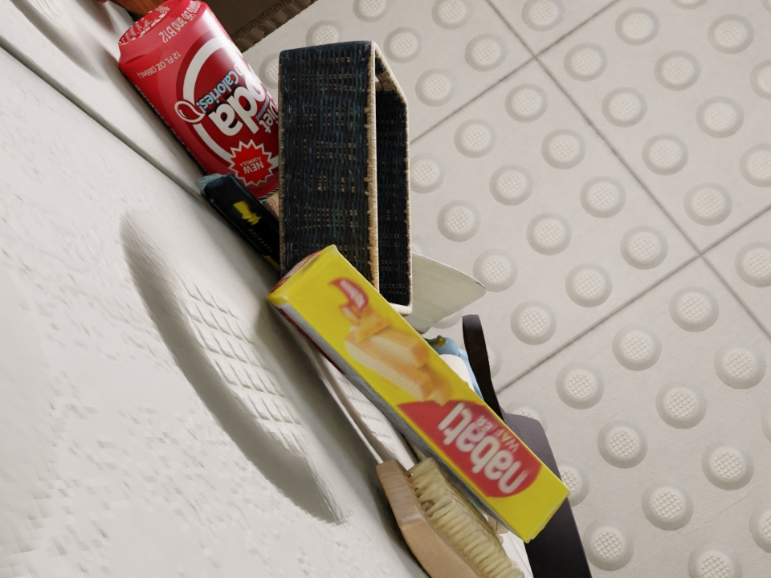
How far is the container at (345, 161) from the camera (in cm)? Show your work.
Edges: (375, 43), (382, 295)
Real span ≈ 19.2 cm
Span in the image = √((382 − 375)² + (295 − 43)²) = 252 px
Focal length ≈ 740 px
Depth = focal length × real span / span in the image = 740 × 19.2 / 252 = 56.4 cm
